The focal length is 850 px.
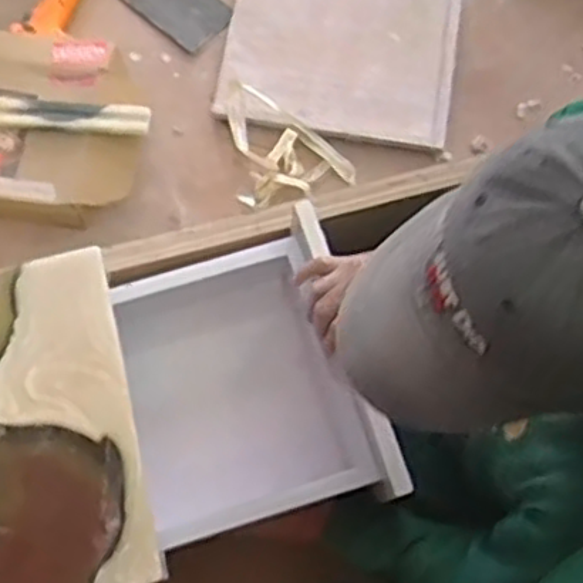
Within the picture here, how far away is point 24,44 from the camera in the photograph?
3.774ft

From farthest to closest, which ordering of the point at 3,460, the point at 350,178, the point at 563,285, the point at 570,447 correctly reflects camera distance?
the point at 350,178
the point at 3,460
the point at 570,447
the point at 563,285

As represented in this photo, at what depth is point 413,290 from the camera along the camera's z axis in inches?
21.76

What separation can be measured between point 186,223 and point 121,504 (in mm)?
418

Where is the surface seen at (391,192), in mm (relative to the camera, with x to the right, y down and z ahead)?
(132, -132, 1118)

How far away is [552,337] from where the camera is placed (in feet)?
1.55

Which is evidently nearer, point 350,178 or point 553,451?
point 553,451

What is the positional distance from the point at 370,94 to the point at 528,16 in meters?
0.27

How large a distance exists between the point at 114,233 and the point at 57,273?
234 mm

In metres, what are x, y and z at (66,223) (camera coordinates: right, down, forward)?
(-0.302, -0.091, 1.118)

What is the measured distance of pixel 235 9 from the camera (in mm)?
1230

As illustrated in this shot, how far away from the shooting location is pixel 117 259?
1.09m

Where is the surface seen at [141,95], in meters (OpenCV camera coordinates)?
(-0.212, -0.276, 1.166)

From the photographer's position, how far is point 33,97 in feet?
3.66

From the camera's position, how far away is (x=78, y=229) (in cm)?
113.1

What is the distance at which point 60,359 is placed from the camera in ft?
2.98

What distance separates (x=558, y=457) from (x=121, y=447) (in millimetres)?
427

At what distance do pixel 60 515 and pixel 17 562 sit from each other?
57 mm

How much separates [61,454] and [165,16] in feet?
2.22

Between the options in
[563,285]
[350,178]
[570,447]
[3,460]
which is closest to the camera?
[563,285]

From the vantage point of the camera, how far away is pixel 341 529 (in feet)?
3.47
